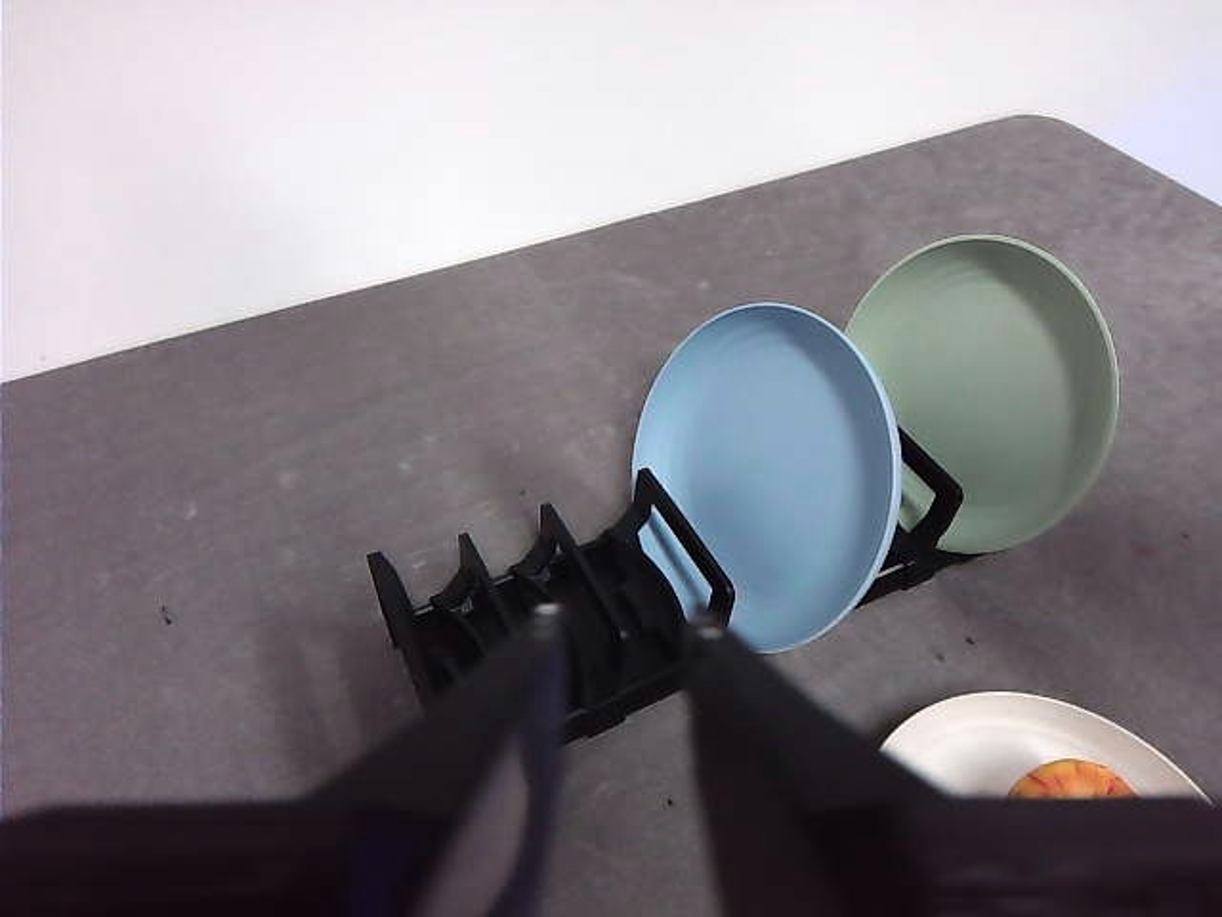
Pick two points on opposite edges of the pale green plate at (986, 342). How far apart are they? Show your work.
Physical size ≈ 18.7 cm
Opposite edges: (939, 243), (1059, 518)
Apparent size = √((1059 − 939)² + (518 − 243)²) = 300 px
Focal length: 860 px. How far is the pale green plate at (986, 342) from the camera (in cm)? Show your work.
Depth = focal length × physical size ÷ apparent size = 860 × 18.7 ÷ 300 = 53.6 cm
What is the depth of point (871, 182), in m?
0.949
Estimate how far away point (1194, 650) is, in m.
0.544
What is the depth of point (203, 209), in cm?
67.9
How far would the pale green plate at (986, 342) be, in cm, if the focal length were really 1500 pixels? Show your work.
Depth = focal length × physical size ÷ apparent size = 1500 × 18.7 ÷ 300 = 93.5 cm
